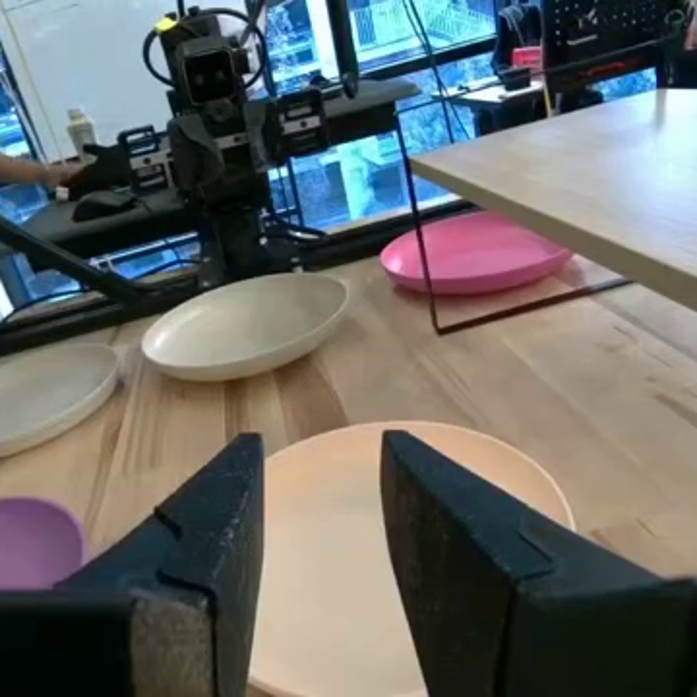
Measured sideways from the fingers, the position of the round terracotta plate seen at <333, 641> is two centimetres right.
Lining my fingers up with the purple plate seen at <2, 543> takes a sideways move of eighteen centimetres left.
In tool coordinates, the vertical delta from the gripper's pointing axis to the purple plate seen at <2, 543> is twenty centimetres down.
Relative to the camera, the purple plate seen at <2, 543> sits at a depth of forty centimetres.
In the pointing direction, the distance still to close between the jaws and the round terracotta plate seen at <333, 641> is twelve centimetres.
